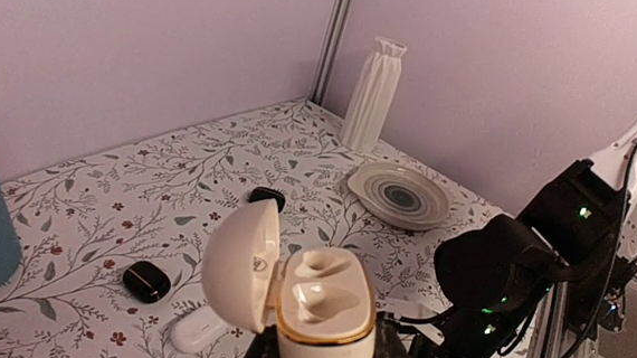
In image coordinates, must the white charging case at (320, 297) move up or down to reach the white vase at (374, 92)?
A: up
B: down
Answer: A
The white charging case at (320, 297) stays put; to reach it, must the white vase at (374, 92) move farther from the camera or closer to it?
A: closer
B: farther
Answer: A
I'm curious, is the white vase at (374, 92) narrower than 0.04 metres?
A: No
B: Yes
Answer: A
